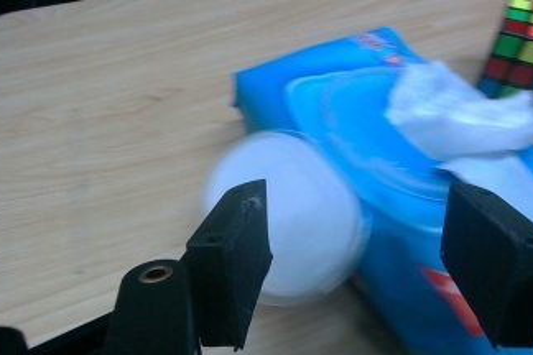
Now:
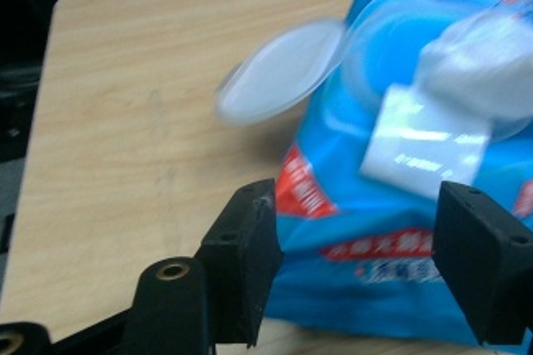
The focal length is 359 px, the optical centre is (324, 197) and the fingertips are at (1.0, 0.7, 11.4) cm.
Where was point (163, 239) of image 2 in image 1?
[73, 240]
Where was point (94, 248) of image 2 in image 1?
[9, 252]
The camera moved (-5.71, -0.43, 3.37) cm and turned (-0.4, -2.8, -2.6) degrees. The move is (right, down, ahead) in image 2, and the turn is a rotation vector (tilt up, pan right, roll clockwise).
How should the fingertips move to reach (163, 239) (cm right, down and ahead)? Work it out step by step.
Match in image 1: (73, 240)
Lens distortion: small
With the camera's turn undone = (73, 240) rotated by (0.4, 2.8, 2.6) degrees = (97, 225)
Parallax in x = 97 − 163 = -66 px
Pixels from centre = 97 − 324 = -227 px
Depth = (focal length × move right − pixels from centre × move ahead) ÷ parallax = (359 × (-5.71) − (-227) × 3.37) ÷ (-66) = (-2049.89 − (-764.99)) ÷ (-66) = -1284.9 ÷ (-66) = 19.5 cm
Right of the camera = (x − centre x) × depth ÷ focal length = (163 − 324) × 19.5 ÷ 359 = -8.7 cm
Down from the camera = (y − centre y) × depth ÷ focal length = (239 − 197) × 19.5 ÷ 359 = 2.3 cm
Offset = (right, down, depth) − fingertips = (-8.7, 2.3, 19.5) − (1.0, 0.7, 11.4) = (-9.7, 1.6, 8.1) cm
Between the fingers? no
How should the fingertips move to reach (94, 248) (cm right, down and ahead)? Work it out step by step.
Match in image 1: (9, 252)
Lens distortion: small
With the camera's turn undone = (9, 252) rotated by (0.4, 2.8, 2.6) degrees = (37, 234)
Parallax in x = 37 − 94 = -57 px
Pixels from centre = 37 − 324 = -287 px
Depth = (focal length × move right − pixels from centre × move ahead) ÷ parallax = (359 × (-5.71) − (-287) × 3.37) ÷ (-57) = (-2049.89 − (-967.19)) ÷ (-57) = -1082.7 ÷ (-57) = 19.0 cm
Right of the camera = (x − centre x) × depth ÷ focal length = (94 − 324) × 19.0 ÷ 359 = -12.2 cm
Down from the camera = (y − centre y) × depth ÷ focal length = (248 − 197) × 19.0 ÷ 359 = 2.7 cm
Offset = (right, down, depth) − fingertips = (-12.2, 2.7, 19.0) − (1.0, 0.7, 11.4) = (-13.2, 2.0, 7.6) cm
Between the fingers? no
